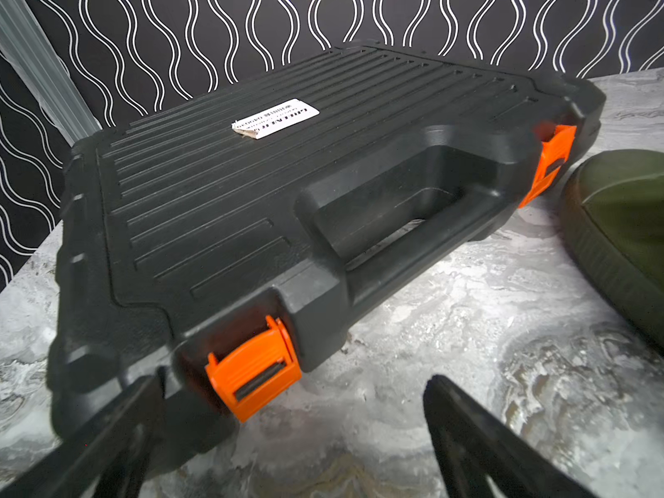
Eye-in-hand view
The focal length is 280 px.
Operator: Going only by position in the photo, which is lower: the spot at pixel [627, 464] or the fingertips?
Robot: the spot at pixel [627, 464]
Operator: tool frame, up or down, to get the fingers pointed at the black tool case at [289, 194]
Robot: up
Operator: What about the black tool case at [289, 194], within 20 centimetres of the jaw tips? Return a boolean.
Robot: true
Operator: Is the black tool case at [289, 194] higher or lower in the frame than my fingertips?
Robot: higher
